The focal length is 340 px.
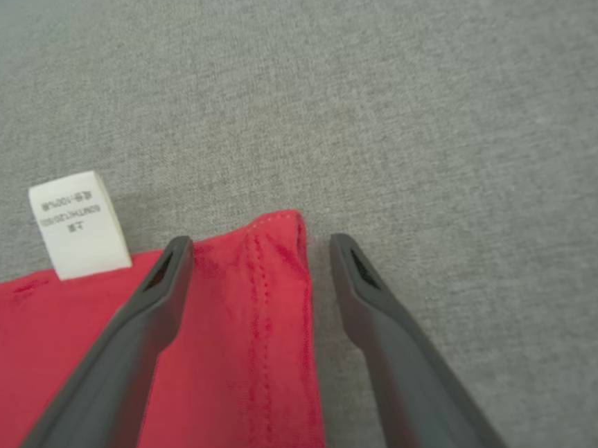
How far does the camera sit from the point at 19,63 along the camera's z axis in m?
0.164

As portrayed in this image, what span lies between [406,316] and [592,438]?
5.6cm

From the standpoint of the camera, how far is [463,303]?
3.94 inches

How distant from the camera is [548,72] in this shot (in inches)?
4.71

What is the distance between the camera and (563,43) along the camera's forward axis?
4.82 inches

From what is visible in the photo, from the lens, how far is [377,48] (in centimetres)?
13.1

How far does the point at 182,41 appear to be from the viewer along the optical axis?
14.8cm

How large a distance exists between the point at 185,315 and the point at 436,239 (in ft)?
0.258

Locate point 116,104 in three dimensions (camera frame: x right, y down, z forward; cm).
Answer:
(-8.0, -5.3, 14.0)

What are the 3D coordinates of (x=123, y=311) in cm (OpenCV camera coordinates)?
(-4.0, 2.0, 7.4)

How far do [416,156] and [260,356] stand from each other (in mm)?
78

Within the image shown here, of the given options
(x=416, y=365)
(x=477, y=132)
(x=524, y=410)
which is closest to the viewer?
(x=416, y=365)

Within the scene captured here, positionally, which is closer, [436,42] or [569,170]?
[569,170]

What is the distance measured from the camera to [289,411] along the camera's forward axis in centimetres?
9.2

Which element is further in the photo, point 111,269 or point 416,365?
point 111,269

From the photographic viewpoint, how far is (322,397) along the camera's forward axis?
0.097 metres

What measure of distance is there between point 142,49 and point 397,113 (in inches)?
4.70

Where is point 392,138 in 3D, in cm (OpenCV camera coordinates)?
(3.0, -2.8, 11.8)

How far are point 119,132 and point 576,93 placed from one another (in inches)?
6.40

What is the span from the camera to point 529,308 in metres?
0.098

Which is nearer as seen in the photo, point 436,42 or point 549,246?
point 549,246

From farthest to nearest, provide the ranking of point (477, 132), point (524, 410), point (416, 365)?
point (477, 132) → point (524, 410) → point (416, 365)

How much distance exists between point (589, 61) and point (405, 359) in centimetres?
11.7
